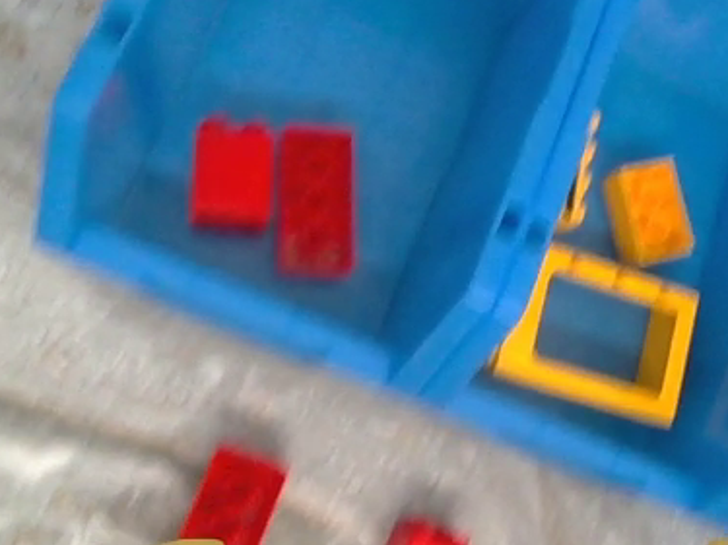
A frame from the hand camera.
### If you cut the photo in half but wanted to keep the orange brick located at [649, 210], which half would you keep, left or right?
Right.

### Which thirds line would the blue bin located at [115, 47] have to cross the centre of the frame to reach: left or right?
Right.

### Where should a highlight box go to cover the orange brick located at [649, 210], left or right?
Right.

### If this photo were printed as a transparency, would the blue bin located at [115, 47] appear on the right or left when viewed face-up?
Left.

